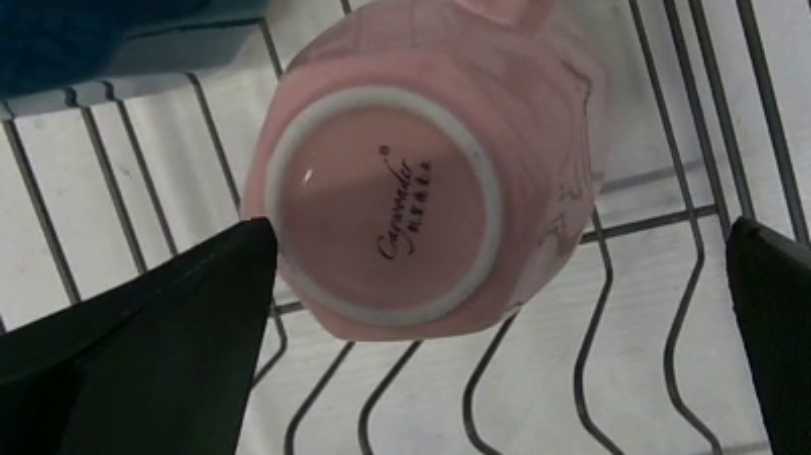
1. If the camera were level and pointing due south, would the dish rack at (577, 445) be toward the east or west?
west
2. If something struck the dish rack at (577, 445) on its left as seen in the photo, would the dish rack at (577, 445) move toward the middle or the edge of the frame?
the edge
